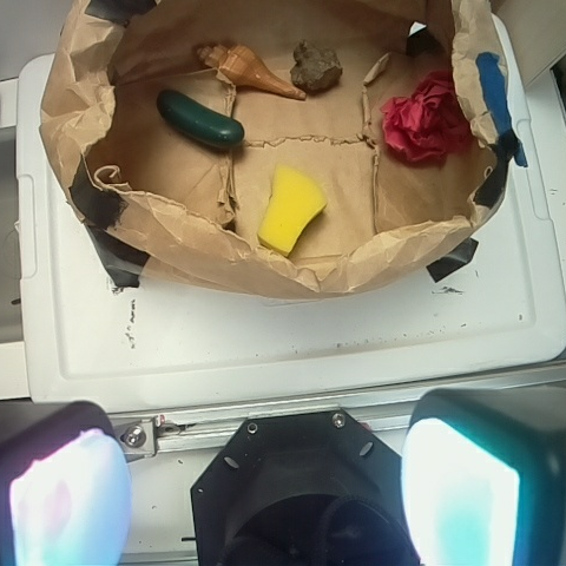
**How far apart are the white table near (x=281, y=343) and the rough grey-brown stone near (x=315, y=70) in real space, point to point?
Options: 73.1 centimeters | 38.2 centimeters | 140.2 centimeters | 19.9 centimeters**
19.9 centimeters

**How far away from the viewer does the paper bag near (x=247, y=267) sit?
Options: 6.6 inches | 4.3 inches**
6.6 inches

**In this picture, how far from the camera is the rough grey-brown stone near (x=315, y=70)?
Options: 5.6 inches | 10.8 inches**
10.8 inches

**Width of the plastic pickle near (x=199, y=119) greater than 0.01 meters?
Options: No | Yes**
Yes

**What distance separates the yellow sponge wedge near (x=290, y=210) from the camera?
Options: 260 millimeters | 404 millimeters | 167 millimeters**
260 millimeters

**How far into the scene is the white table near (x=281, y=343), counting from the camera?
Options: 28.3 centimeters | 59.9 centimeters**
28.3 centimeters

